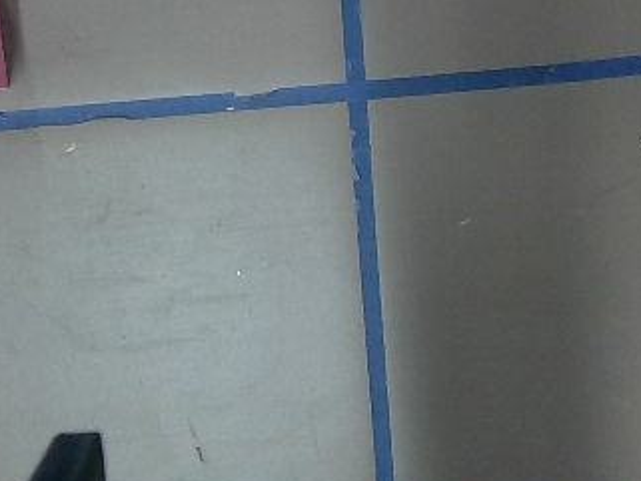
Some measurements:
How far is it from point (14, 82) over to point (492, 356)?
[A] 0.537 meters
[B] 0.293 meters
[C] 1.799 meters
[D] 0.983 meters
B

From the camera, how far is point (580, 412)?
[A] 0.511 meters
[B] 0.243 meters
A

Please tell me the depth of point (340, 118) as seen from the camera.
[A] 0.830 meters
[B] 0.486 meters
B

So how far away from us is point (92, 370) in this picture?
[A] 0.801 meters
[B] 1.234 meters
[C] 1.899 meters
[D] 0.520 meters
D

